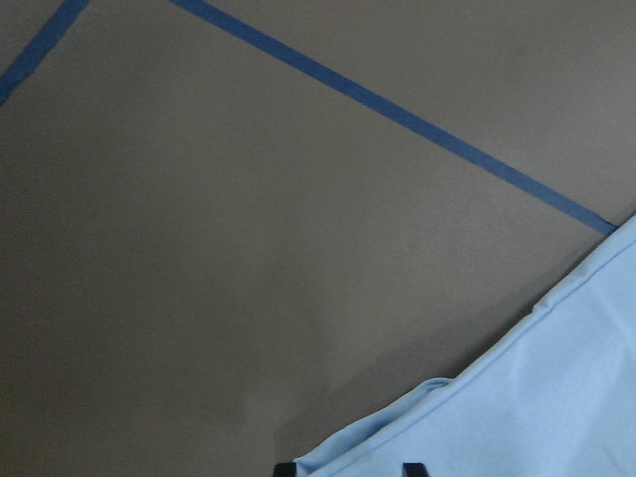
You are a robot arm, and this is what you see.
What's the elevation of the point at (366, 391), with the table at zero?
0.0 cm.

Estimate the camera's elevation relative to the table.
21.0 cm.

